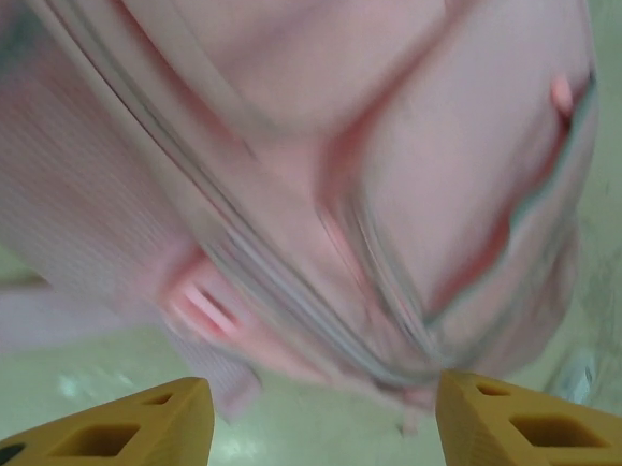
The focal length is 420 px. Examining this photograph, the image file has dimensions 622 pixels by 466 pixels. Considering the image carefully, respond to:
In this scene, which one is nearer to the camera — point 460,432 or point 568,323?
point 460,432

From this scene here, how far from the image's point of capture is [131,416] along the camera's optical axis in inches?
2.87

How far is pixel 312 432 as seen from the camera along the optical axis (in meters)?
0.252

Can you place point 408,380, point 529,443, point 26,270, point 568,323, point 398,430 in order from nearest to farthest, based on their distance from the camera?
point 529,443
point 26,270
point 408,380
point 398,430
point 568,323

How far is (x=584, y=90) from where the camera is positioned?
248 millimetres

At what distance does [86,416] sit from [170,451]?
0.055ft

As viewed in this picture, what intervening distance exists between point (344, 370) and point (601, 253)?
16.62 inches

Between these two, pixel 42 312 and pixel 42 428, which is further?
pixel 42 312

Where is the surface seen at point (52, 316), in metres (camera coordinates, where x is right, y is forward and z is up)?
(-0.106, 0.172, -0.034)

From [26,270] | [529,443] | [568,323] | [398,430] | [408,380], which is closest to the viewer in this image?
[529,443]

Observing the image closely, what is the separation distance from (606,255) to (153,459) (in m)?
0.555

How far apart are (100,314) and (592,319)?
1.667 feet

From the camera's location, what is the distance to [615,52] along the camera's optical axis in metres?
0.456

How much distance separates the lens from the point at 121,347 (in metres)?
0.188

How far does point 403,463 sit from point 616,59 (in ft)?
1.567

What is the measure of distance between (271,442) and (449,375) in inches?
7.20

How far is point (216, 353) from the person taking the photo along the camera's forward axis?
8.27 inches

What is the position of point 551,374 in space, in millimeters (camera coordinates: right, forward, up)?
(248, 421, -145)

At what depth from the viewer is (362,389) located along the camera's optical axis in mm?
208

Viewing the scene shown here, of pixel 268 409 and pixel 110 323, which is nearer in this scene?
pixel 110 323

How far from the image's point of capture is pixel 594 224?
0.456 metres

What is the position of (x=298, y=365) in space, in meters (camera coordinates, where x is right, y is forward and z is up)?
(-0.006, 0.188, -0.060)

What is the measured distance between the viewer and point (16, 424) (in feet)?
0.548
